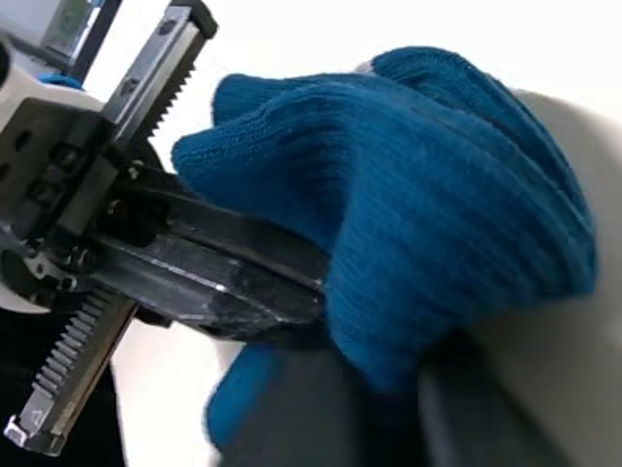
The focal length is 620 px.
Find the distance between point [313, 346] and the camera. 75 millimeters
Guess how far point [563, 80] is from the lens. 111 millimeters
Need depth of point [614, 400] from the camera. 83 millimeters
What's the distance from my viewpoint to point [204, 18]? 162 millimeters
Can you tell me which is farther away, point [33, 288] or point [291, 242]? point [33, 288]
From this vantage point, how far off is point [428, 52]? 103 millimeters
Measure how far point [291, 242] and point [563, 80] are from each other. 57 millimeters
